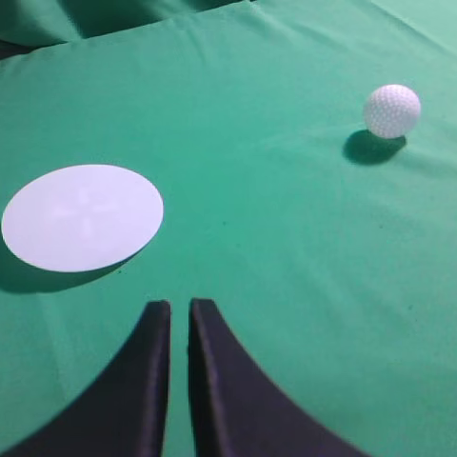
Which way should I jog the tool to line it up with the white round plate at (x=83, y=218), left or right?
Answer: left
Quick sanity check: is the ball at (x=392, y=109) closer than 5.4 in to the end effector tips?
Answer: No.
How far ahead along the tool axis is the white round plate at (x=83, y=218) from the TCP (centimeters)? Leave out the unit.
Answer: 22.2
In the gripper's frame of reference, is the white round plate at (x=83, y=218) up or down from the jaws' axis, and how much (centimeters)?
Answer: down 5.6
